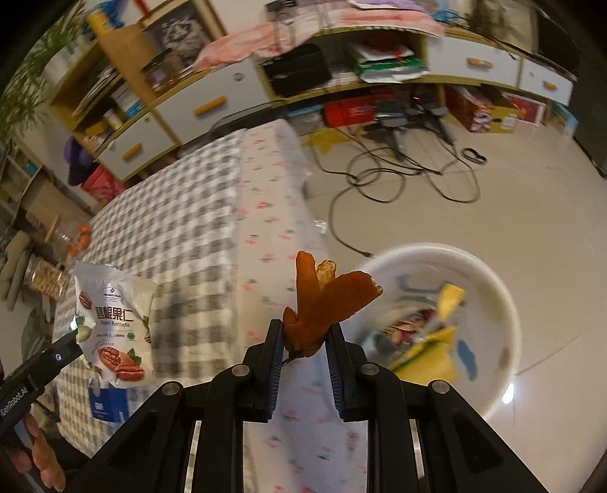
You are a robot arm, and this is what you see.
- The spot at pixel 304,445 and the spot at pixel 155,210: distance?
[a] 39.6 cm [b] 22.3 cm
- [a]
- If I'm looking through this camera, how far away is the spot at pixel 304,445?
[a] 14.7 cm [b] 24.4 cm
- [a]
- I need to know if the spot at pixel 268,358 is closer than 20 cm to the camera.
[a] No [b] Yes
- [b]
